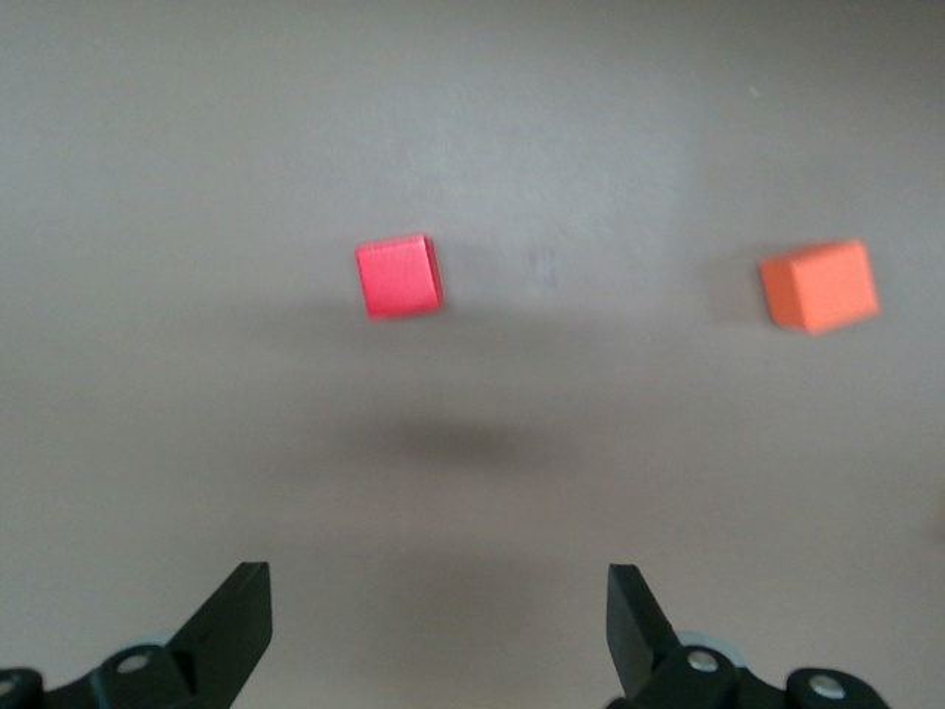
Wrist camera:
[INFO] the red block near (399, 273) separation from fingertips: 25.7 centimetres
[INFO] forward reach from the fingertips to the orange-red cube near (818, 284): 23.1 centimetres
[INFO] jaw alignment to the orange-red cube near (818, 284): right 24.2 centimetres, then up 9.4 centimetres
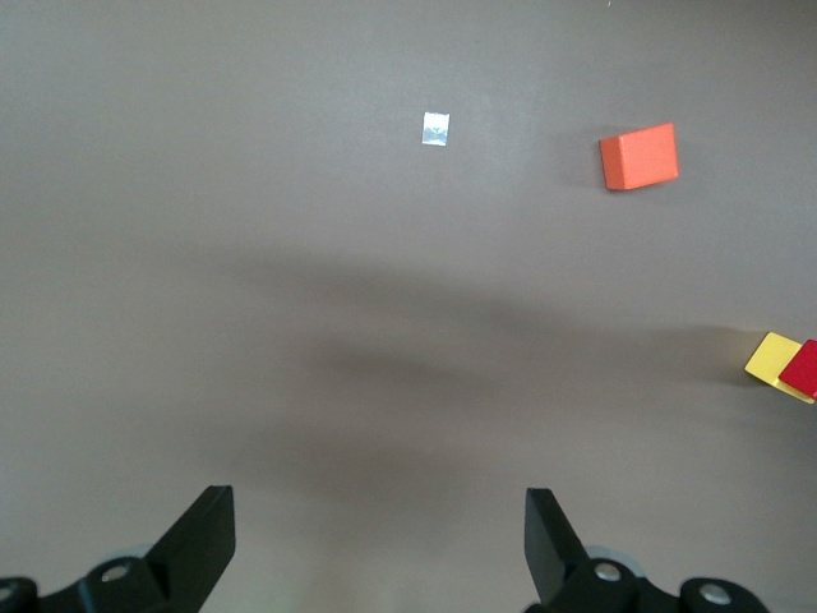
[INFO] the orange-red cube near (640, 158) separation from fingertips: 41.0 centimetres
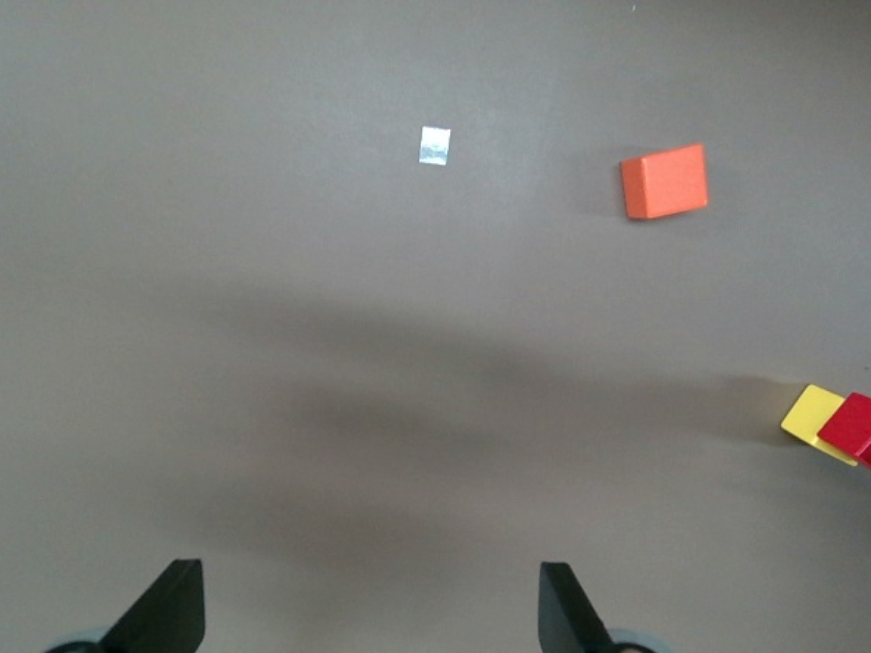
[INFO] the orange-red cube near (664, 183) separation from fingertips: 41.6 centimetres
